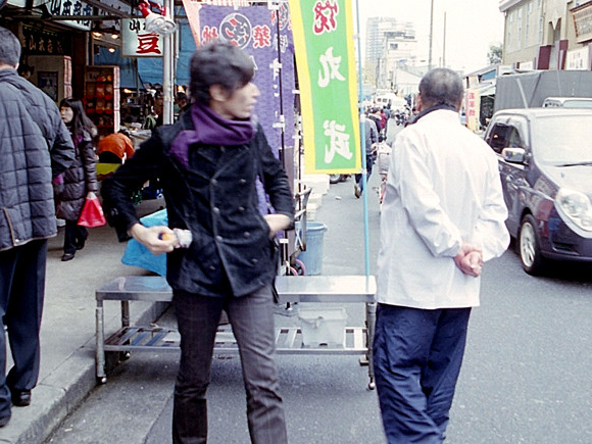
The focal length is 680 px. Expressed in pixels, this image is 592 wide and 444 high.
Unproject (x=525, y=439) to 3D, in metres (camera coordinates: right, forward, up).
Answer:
(1.23, 3.80, -1.16)

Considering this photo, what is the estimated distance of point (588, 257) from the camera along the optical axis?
22.6 ft

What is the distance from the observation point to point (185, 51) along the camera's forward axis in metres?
14.1

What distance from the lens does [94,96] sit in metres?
11.7

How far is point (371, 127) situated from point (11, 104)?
31.7 feet

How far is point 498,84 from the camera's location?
2249 cm

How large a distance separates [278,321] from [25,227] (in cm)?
270

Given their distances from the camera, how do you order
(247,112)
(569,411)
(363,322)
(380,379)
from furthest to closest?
(363,322) → (569,411) → (380,379) → (247,112)

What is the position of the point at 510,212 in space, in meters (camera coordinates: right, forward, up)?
(2.62, 8.44, 0.12)

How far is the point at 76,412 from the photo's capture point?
159 inches

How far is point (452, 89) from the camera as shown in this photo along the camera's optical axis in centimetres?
325

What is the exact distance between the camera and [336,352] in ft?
14.2

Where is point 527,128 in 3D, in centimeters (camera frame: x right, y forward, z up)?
(280, 834, 115)

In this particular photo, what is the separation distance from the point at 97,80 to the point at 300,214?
727 centimetres

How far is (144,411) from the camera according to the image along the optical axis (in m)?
4.05

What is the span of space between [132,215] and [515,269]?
5951 millimetres

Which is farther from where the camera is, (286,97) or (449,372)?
(286,97)

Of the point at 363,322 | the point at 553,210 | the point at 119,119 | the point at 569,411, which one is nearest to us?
the point at 569,411

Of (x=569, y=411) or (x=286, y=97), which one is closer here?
(x=569, y=411)

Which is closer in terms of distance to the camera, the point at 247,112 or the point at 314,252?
the point at 247,112

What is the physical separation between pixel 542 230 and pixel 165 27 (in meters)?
4.62

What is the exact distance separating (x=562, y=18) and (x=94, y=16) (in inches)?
1037

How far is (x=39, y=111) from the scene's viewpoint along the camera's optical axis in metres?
3.41
